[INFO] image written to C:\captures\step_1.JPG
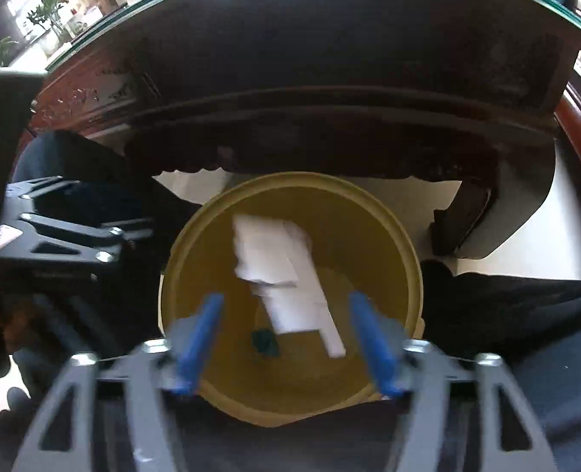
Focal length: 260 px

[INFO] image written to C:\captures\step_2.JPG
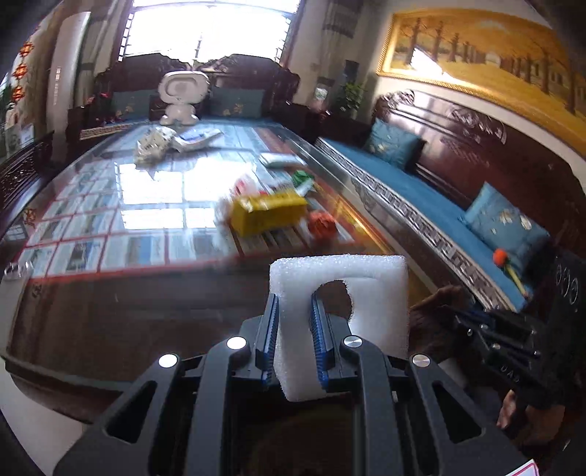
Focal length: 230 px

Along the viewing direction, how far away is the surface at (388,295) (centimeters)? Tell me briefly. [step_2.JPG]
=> The depth is 10.8cm.
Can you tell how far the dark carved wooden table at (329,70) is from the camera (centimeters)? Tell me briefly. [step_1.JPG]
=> Approximately 21.0cm.
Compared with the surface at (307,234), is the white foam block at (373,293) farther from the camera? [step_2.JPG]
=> no
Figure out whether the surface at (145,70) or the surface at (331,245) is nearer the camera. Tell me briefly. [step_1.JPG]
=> The closer one is the surface at (145,70).
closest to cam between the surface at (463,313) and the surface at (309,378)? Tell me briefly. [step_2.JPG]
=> The surface at (309,378), it seems.
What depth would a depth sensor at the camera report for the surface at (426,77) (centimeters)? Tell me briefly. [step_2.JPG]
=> Around 119.8cm.
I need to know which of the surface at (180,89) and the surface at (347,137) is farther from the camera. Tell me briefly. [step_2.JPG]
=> The surface at (347,137) sits farther back.
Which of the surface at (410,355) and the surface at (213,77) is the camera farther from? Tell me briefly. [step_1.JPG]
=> The farther one is the surface at (213,77).
